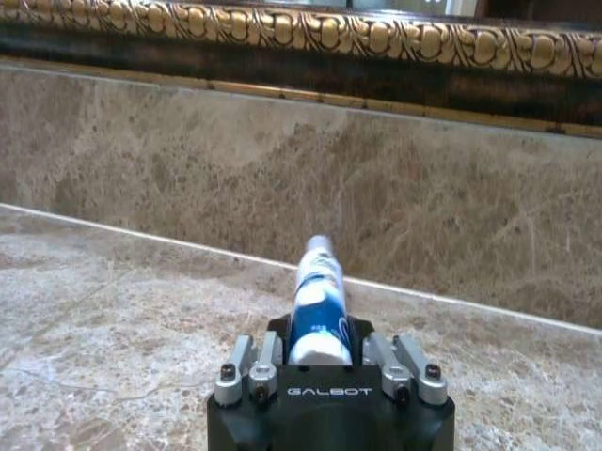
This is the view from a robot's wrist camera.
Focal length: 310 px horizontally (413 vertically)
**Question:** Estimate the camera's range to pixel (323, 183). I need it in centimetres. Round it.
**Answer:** The depth is 29 centimetres.

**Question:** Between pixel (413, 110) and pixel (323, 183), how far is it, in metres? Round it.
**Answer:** approx 0.09 metres

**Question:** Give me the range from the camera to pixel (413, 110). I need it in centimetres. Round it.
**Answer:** 26 centimetres or so.

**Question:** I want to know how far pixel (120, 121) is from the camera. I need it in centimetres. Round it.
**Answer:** I'd say 32 centimetres.

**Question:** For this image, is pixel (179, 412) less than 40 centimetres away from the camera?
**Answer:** yep

